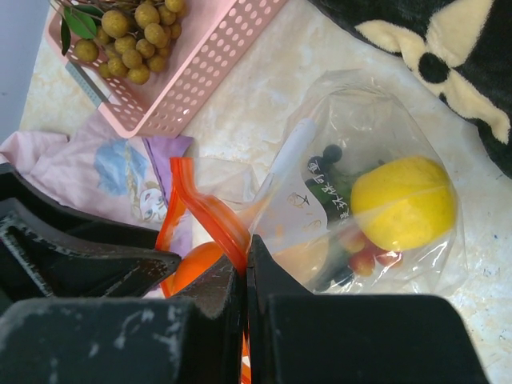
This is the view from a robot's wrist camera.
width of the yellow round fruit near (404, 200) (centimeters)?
8.1 cm
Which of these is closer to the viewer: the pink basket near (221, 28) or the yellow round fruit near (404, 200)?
The yellow round fruit
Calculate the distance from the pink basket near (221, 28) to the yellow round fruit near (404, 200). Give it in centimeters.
24.0 cm
